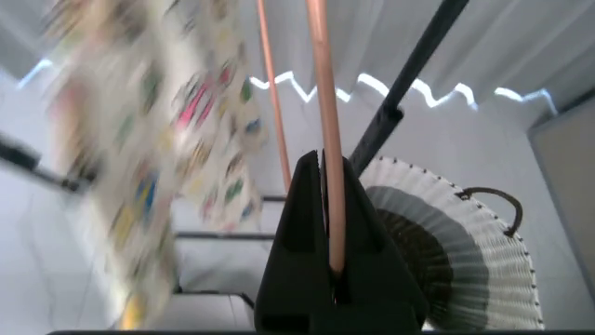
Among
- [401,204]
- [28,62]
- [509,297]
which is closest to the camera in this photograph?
[509,297]

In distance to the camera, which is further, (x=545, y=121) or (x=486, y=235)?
(x=545, y=121)

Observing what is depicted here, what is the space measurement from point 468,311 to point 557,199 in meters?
0.737

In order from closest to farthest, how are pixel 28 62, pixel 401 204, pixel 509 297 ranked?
1. pixel 509 297
2. pixel 401 204
3. pixel 28 62

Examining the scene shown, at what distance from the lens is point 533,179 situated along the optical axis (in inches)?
48.19

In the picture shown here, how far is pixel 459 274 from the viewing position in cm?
86.6

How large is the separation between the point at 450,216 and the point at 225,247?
70.2cm

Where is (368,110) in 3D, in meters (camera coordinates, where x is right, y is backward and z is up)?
(0.318, -1.280, 0.236)

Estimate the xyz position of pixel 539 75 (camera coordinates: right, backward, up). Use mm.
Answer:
(1040, -1248, 379)

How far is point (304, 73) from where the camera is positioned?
120.3cm

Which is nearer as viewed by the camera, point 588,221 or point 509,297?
point 509,297

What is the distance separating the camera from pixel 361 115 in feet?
4.151

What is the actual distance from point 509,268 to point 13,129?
165.0 cm

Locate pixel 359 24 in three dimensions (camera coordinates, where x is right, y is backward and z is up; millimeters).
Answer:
(214, -982, 462)

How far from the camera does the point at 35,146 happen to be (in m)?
1.091

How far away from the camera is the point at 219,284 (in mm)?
976

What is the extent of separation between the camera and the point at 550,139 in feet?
3.930

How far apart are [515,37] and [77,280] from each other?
5.498 feet

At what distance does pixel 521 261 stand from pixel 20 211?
4.842 feet

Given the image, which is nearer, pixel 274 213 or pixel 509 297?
pixel 509 297

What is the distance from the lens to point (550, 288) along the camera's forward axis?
1055 mm

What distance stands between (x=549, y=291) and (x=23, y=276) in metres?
1.775

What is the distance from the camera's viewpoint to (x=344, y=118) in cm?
125.6
